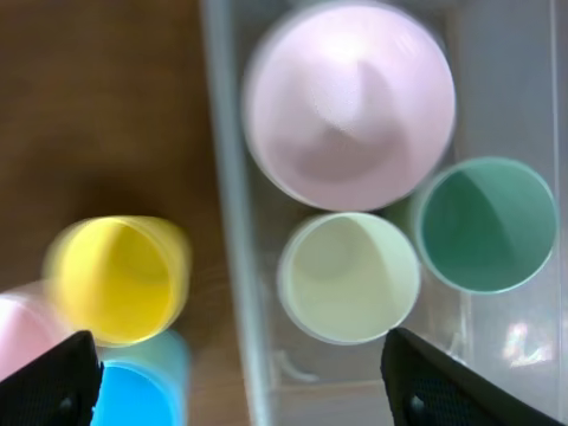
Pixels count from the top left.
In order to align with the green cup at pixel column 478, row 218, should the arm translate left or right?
Right.
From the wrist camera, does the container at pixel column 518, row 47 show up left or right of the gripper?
Right.
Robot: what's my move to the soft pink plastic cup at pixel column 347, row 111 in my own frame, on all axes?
7 cm right; 2 cm up; 20 cm forward.
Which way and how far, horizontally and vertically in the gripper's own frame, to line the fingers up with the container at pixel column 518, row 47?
20 cm right; 6 cm up.
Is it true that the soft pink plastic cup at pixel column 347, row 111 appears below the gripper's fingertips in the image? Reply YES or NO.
NO.
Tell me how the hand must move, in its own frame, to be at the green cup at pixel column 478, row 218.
15 cm right; 4 cm down; 15 cm forward.
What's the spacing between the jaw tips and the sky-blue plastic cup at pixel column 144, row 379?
~17 cm.
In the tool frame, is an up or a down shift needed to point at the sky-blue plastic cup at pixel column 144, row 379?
Down.
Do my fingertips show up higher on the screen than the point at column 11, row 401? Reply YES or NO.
YES.
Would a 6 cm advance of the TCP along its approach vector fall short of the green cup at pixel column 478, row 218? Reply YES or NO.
YES.
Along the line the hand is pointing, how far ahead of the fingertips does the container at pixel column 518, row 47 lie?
~24 cm.
